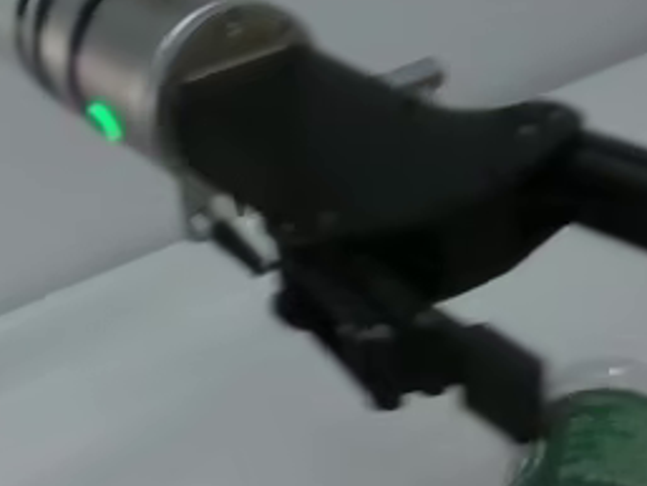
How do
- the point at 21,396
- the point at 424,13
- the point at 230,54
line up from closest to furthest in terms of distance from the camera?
the point at 230,54 → the point at 21,396 → the point at 424,13

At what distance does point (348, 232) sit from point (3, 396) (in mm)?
441

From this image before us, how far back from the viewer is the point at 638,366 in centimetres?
45.9

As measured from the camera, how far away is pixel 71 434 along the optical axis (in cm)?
69.5

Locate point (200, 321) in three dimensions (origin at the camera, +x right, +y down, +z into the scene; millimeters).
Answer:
(-64, 40, 783)

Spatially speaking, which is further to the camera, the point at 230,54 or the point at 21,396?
the point at 21,396

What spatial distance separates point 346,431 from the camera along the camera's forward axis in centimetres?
60.8

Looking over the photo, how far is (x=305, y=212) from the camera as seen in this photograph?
0.38 m

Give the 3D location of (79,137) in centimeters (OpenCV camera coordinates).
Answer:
(-14.5, -6.3, 89.7)

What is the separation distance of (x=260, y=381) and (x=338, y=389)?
1.99 inches

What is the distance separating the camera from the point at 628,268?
67.3 centimetres

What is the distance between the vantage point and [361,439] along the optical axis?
0.60 m

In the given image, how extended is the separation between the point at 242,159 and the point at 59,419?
35.8 centimetres

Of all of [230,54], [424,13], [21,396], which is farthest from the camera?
[424,13]

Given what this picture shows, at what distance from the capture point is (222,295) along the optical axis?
0.81 metres

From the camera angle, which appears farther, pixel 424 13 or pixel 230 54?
pixel 424 13

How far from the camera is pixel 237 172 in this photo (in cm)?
39.2

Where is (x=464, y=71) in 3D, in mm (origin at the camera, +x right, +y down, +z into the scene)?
(88, -108, 963)

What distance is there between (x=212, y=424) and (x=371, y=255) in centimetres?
29.7

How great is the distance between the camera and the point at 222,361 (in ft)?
2.37

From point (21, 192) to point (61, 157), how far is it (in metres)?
0.03

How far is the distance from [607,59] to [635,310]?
391 mm
